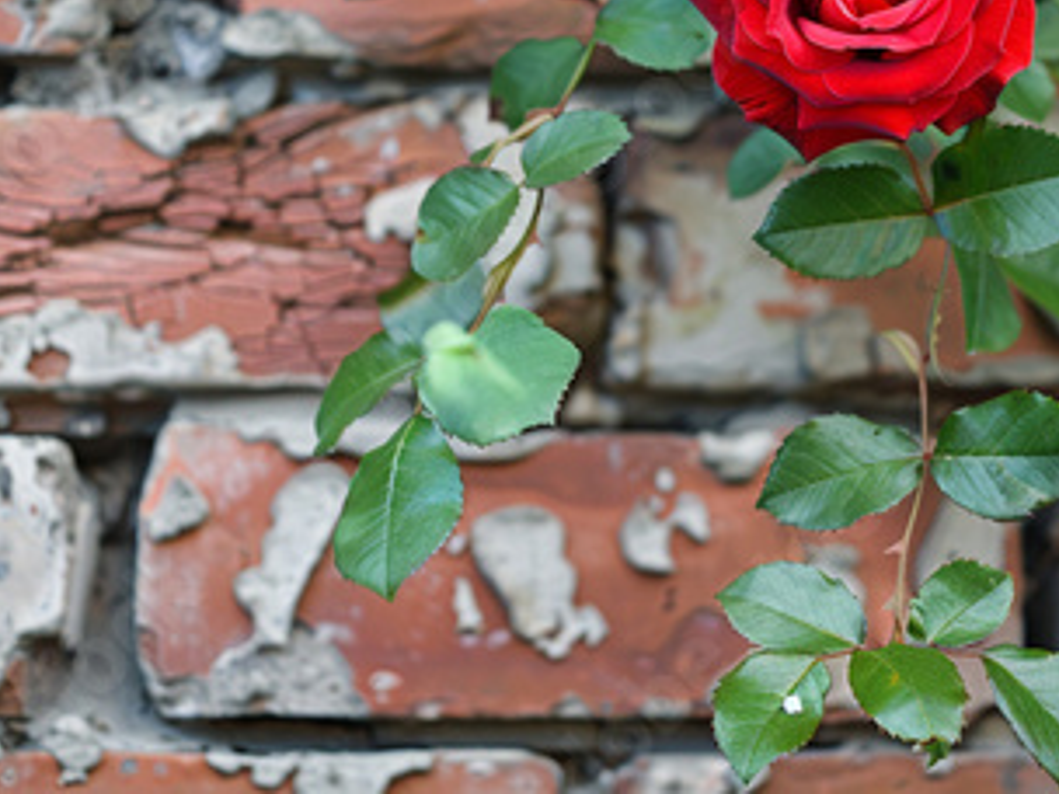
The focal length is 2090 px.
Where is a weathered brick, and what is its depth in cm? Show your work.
Pixel: (478, 583)
Endpoints: (137, 597), (1015, 562)
Apparent size = √((1015 − 137)² + (597 − 562)²) = 879 px
Real size ≈ 25.1 cm
Distance = focal length × real size ÷ apparent size = 2090 × 25.1 ÷ 879 = 59.7 cm
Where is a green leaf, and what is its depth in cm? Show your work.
Pixel: (398, 506)
Endpoints: (364, 583), (433, 423)
Apparent size = √((433 − 364)² + (583 − 423)²) = 174 px
Real size ≈ 4.1 cm
Distance = focal length × real size ÷ apparent size = 2090 × 4.1 ÷ 174 = 49.2 cm
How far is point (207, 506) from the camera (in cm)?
59.4
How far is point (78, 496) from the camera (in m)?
0.597
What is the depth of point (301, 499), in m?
0.596
